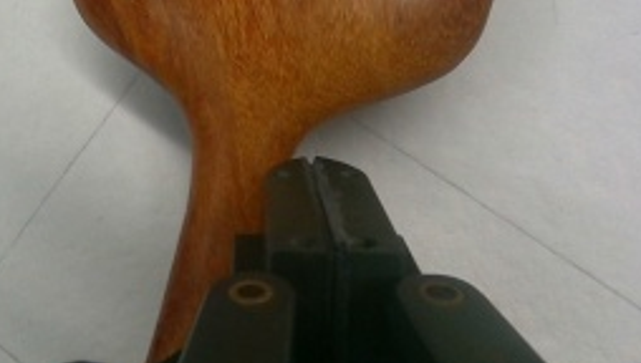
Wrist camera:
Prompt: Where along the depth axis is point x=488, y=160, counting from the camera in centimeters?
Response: 13.1

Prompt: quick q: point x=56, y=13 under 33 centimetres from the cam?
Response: yep

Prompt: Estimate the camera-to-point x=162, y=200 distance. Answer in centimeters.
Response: 12.9

